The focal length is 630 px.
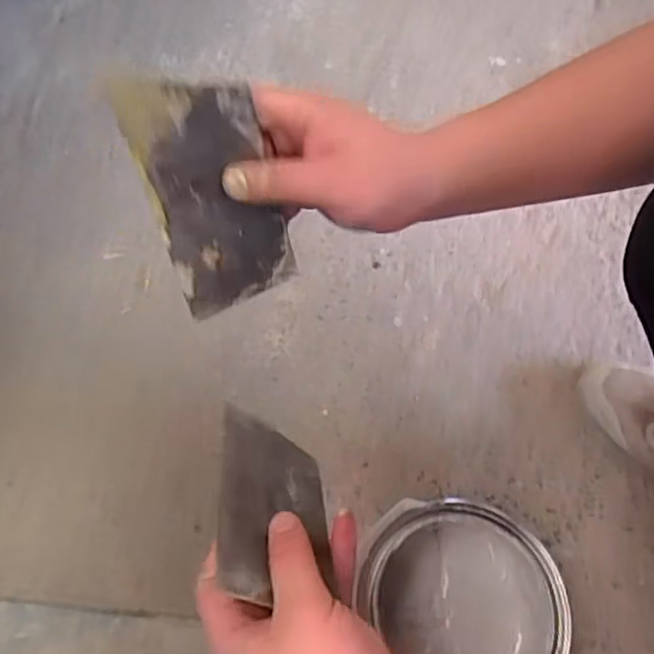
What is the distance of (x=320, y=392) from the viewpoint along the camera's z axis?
705mm

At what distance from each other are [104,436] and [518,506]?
1.447 ft

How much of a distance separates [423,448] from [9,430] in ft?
1.45

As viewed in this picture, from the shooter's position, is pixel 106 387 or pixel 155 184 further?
pixel 106 387

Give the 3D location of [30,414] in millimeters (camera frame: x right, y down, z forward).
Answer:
(-319, 94, 681)

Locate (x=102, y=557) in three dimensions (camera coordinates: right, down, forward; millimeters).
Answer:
(-217, 223, 612)

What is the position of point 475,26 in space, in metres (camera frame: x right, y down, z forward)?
(0.230, -0.465, 0.981)

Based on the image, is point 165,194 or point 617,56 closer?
point 165,194

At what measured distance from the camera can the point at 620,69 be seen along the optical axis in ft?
1.26

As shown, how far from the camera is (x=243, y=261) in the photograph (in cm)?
39.2

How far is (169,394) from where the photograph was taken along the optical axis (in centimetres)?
69.5

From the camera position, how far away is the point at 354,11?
1.00 meters

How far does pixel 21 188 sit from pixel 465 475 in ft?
2.14

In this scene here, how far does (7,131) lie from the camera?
85.1 centimetres

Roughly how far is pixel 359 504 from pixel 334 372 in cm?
15.1

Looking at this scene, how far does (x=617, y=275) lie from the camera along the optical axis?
77.6 cm

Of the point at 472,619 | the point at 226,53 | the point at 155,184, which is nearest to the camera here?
the point at 155,184

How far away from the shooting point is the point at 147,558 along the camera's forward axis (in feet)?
2.02

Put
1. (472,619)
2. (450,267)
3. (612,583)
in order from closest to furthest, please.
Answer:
(472,619) < (612,583) < (450,267)

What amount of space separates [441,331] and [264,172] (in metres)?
0.43

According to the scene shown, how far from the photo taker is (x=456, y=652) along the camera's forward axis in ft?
1.69

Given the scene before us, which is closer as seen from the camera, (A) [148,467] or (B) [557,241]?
(A) [148,467]

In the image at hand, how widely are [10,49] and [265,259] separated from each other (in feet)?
2.45
